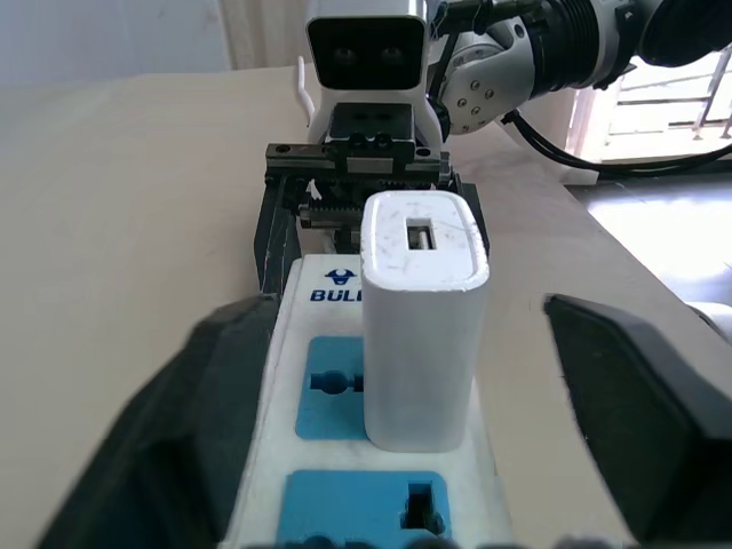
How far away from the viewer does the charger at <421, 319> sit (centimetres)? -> Around 8.1 cm.
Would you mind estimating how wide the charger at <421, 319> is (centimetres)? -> Around 2.1 cm.
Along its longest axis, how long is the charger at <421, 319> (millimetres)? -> Around 59 mm.
